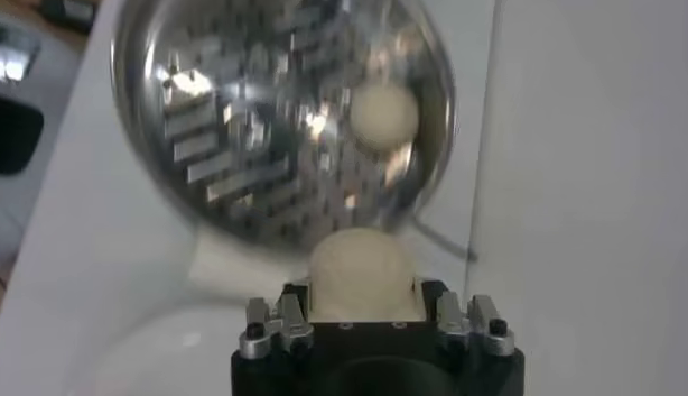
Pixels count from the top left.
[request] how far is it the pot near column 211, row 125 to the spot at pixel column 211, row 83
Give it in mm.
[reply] 41 millimeters
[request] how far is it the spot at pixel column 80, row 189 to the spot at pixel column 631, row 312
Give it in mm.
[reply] 622 millimeters
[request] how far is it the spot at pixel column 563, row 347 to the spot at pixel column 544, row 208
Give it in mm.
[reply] 180 millimeters
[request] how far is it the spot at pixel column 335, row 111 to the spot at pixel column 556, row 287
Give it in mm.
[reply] 345 millimeters
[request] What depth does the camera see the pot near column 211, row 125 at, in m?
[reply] 0.353 meters
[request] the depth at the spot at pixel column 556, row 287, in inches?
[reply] 17.8 inches
